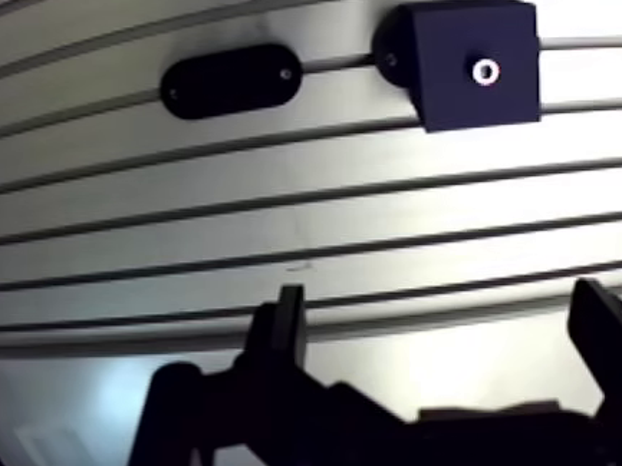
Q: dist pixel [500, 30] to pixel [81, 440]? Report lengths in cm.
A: Approx. 59.0 centimeters.
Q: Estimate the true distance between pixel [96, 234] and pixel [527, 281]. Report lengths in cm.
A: Approx. 37.7 centimeters.
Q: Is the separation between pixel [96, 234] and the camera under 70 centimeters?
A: Yep.
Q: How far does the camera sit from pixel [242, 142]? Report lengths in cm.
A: Approx. 41.5 centimeters.
